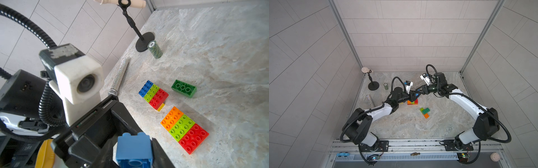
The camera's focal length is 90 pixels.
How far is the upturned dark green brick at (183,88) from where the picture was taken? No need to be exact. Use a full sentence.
The depth at the upturned dark green brick at (183,88) is 31cm.
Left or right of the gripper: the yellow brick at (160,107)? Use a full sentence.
For alignment with the yellow brick at (160,107), the direction of travel is right.
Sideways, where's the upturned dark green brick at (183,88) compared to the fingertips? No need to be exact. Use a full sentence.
The lateral shift required before the jaws line up with the upturned dark green brick at (183,88) is 17cm right.
